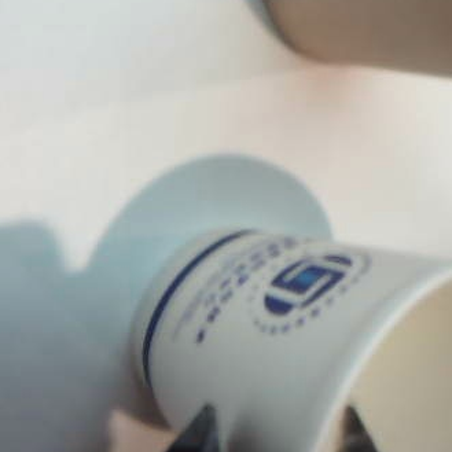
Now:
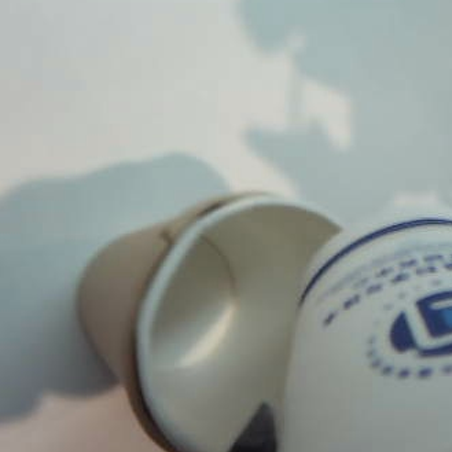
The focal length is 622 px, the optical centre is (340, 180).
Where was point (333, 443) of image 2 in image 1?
moved
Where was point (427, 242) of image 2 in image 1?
moved
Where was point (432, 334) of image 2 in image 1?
on the gripper
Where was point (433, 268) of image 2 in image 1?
moved
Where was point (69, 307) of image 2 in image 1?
out of view
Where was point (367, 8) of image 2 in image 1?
out of view
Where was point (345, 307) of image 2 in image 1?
on the gripper
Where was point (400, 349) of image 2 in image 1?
on the gripper
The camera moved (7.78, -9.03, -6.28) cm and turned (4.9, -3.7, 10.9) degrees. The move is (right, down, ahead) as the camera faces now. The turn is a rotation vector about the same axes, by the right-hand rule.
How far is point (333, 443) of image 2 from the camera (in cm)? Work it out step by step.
Match in image 1: it moved, so can't triangulate
Depth by eye ≈ 7.9 cm
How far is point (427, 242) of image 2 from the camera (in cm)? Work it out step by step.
Match in image 1: it moved, so can't triangulate
Depth by eye ≈ 11.7 cm
